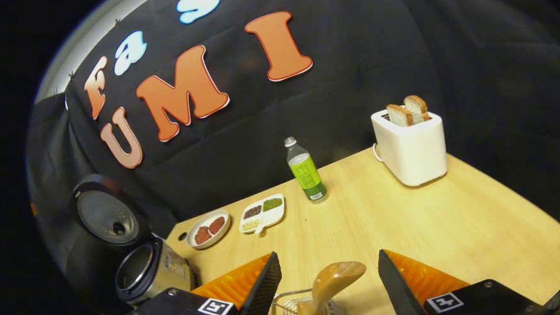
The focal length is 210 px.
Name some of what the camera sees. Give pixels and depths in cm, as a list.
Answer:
- bench (455, 231): 22.7 cm

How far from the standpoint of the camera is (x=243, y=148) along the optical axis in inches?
30.87

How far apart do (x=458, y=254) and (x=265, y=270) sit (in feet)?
0.992

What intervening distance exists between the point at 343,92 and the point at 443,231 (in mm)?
599

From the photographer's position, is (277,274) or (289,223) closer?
(277,274)

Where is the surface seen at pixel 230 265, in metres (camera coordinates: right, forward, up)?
(-0.147, 0.462, -0.314)

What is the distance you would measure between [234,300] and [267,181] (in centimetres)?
76.0

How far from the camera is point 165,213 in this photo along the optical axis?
102.8 cm

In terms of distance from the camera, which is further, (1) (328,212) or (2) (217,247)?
(2) (217,247)

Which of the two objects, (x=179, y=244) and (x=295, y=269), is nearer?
(x=295, y=269)

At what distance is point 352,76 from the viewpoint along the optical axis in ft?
2.110

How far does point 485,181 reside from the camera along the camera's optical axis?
0.873ft

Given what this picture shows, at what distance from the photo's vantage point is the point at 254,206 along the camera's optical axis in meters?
0.689

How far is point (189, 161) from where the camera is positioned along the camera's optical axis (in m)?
0.819

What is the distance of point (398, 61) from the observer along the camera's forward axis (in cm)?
59.3

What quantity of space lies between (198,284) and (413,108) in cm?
73.9

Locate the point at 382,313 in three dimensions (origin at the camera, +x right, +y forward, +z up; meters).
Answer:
(0.126, 0.178, -0.252)

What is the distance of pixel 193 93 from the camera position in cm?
70.0
